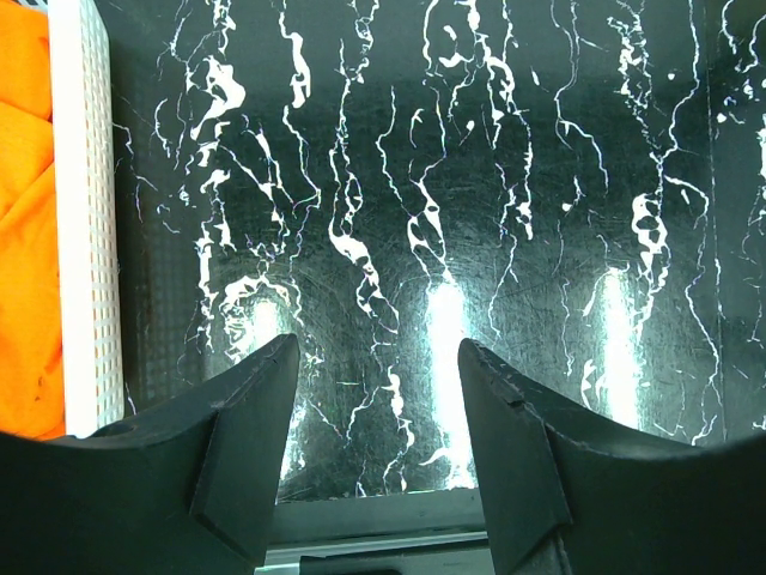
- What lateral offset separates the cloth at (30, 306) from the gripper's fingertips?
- It comes to 0.218m left.
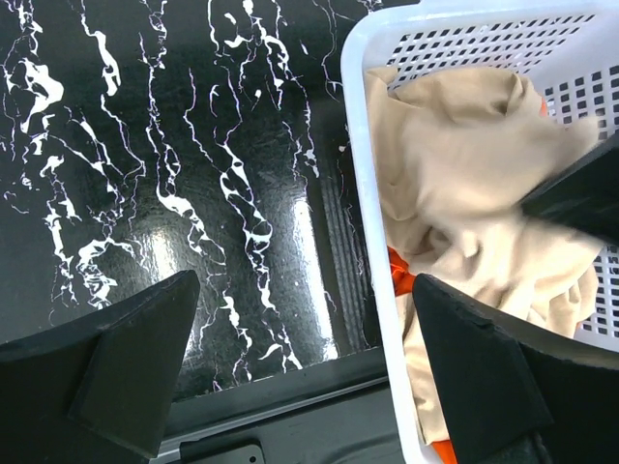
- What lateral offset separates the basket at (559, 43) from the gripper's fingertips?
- It comes to 0.213m right.
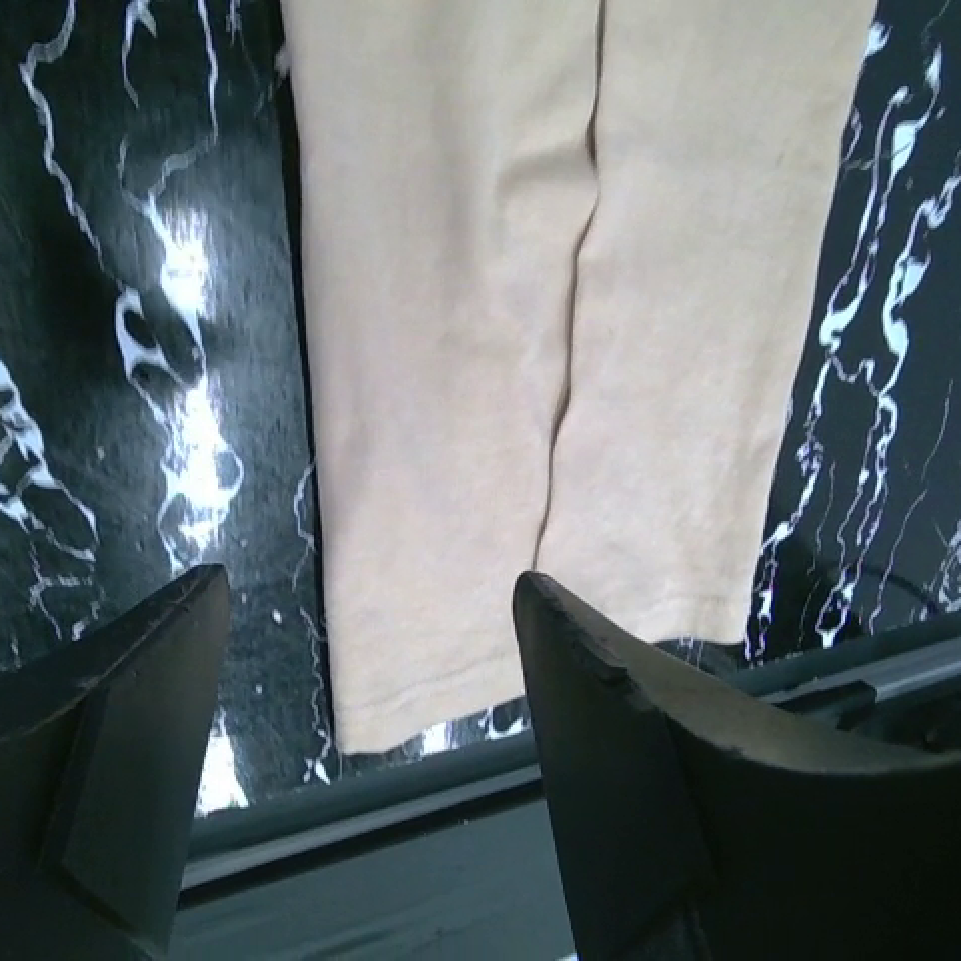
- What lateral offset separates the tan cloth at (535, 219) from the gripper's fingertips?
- It comes to 0.052m right.
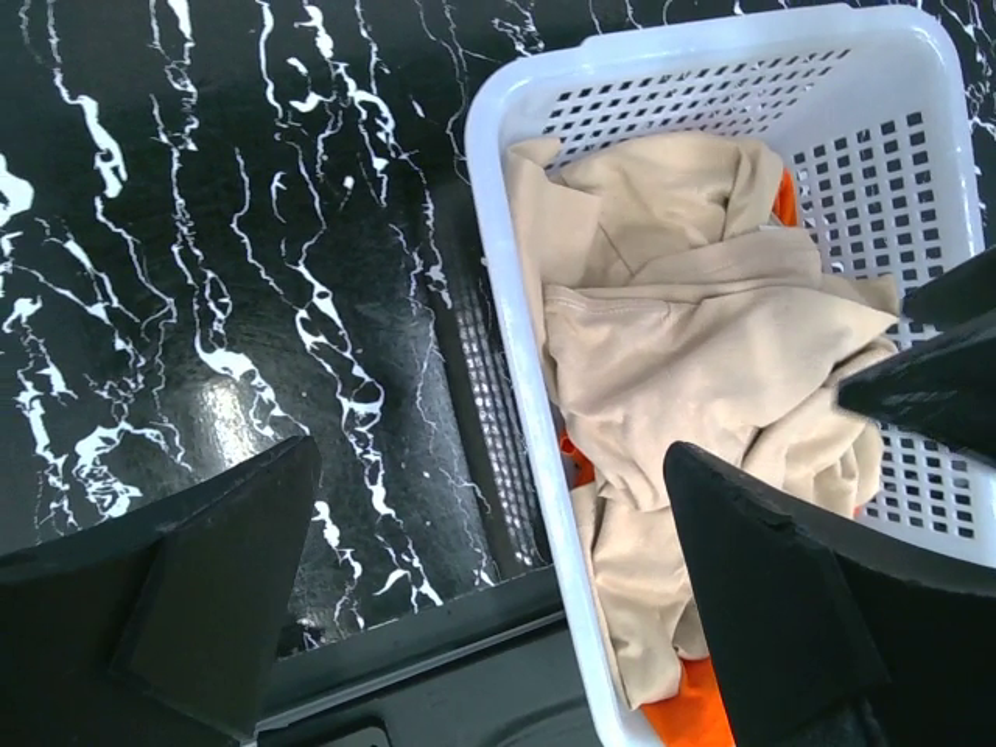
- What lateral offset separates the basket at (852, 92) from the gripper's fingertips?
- It comes to 0.196m right.
